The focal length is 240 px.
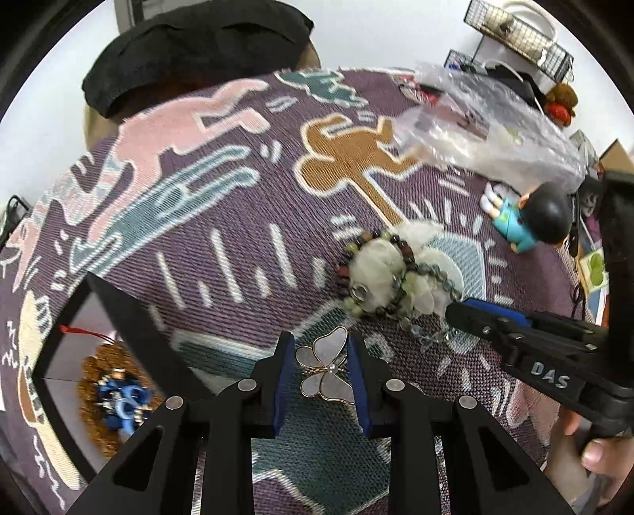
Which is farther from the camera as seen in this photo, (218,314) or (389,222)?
(389,222)

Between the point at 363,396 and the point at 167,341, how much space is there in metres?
0.134

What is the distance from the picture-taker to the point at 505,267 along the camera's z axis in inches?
7.64

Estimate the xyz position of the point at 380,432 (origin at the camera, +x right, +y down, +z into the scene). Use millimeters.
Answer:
(19, 49, 64)

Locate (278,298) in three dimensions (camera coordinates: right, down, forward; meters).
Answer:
(-0.027, 0.015, 0.161)

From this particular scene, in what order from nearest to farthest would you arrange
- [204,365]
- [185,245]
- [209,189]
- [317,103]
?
1. [204,365]
2. [185,245]
3. [209,189]
4. [317,103]

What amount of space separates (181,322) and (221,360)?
0.039m

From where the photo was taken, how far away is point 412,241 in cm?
17.7

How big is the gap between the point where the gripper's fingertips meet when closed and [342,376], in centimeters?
3.5

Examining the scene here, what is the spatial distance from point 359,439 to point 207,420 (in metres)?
0.110

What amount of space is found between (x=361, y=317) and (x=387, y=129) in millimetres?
226

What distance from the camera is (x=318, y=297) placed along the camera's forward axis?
0.165 m

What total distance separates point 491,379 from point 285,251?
0.636 feet

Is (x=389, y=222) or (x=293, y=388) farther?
(x=389, y=222)

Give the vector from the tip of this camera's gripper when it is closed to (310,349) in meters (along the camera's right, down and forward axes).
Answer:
(-0.005, 0.012, 0.019)

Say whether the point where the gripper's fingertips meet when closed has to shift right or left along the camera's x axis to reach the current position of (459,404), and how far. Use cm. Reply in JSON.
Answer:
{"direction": "right", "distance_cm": 4.4}

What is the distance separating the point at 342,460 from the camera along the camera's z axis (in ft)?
0.406

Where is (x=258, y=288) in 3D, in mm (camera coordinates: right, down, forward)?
(-41, 9, 162)

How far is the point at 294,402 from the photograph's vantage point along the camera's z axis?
5.40 inches

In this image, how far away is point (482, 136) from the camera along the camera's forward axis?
0.207m

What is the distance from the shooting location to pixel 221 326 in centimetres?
15.0

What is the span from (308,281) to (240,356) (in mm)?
68

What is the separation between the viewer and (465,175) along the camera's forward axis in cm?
23.6

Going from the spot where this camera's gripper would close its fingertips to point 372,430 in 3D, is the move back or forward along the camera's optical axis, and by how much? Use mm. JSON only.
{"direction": "back", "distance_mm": 67}

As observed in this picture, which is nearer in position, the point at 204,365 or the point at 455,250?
the point at 204,365

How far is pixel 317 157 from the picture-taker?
215 mm

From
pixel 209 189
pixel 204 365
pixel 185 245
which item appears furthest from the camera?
pixel 209 189
